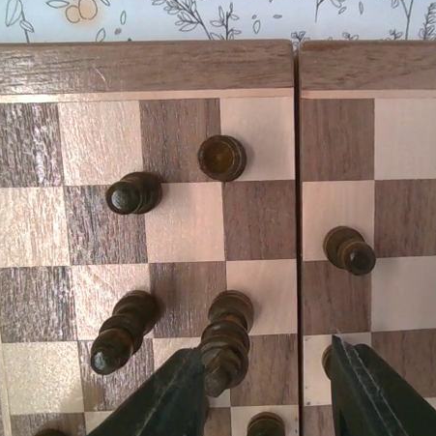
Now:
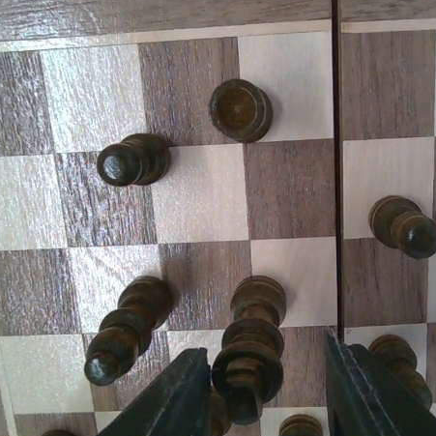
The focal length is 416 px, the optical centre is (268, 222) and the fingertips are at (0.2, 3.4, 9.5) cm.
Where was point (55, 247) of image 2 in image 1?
[59, 265]
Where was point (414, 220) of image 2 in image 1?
[355, 245]
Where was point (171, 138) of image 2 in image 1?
[163, 176]
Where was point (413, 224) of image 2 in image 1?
[354, 248]
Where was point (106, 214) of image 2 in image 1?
[105, 237]
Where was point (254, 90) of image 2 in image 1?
[232, 143]
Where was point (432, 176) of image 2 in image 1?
[373, 211]
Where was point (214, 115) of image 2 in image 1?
[201, 162]
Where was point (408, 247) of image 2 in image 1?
[350, 266]
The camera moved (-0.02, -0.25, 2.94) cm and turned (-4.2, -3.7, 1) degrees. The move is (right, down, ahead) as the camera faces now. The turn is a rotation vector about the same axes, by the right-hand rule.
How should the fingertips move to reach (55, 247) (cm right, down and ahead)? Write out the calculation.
Match in image 1: (59, 265)
Lens distortion: small
Corrected for the turn = (59, 265) rotated by (4.2, 3.7, -1) degrees = (93, 237)
Shift in x = 93 − 55 = 38 px
Pixels from centre = 93 − 268 = -175 px
Depth = (focal length × move right − pixels from centre × move ahead) / shift = (416 × (-0.02) − (-175) × 2.94) / 38 = (-8.32 − (-514.5)) / 38 = 506.18 / 38 = 13.3 cm
Right of the camera = (x − centre x) × depth / focal length = (55 − 268) × 13.3 / 416 = -6.8 cm
Down from the camera = (y − centre y) × depth / focal length = (247 − 222) × 13.3 / 416 = 0.8 cm
From the fingertips = (right, down, depth) − fingertips = (-6.8, 0.8, 13.3) − (0.2, 3.4, 9.5) = (-7.0, -2.6, 3.8) cm
Between the fingers? no
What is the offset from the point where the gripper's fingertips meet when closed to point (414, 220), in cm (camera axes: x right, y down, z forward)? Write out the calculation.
Match in image 1: (355, 245)
Lens distortion: small
Corrected for the turn = (355, 245) rotated by (4.2, 3.7, -1) degrees = (383, 213)
Shift in x = 383 − 414 = -31 px
Pixels from centre = 383 − 268 = 115 px
Depth = (focal length × move right − pixels from centre × move ahead) / shift = (416 × (-0.02) − 115 × 2.94) / (-31) = (-8.32 − 338.1) / (-31) = -346.42 / (-31) = 11.2 cm
Right of the camera = (x − centre x) × depth / focal length = (414 − 268) × 11.2 / 416 = 3.9 cm
Down from the camera = (y − centre y) × depth / focal length = (220 − 222) × 11.2 / 416 = -0.1 cm
From the fingertips = (right, down, depth) − fingertips = (3.9, -0.1, 11.2) − (0.2, 3.4, 9.5) = (3.7, -3.5, 1.7) cm
Between the fingers? no
